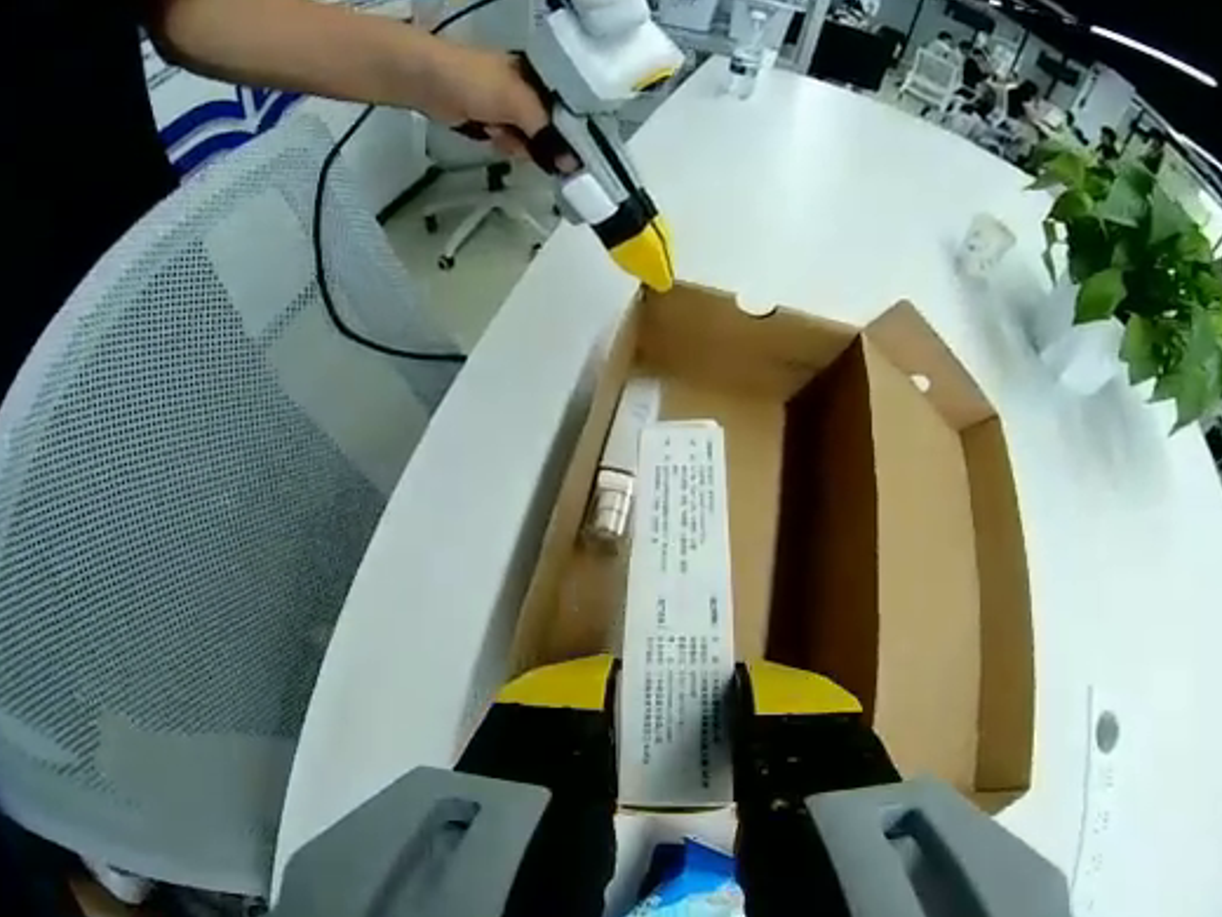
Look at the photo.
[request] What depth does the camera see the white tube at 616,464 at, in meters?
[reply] About 0.295 meters.
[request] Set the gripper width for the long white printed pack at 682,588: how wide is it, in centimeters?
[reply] My estimate is 2.5 centimeters.
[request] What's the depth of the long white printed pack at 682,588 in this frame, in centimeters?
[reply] 11.3 centimeters, roughly.
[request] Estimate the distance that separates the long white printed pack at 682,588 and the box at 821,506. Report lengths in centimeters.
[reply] 20.8 centimeters or so.
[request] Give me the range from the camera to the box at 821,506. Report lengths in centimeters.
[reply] It's roughly 30.1 centimeters from the lens.
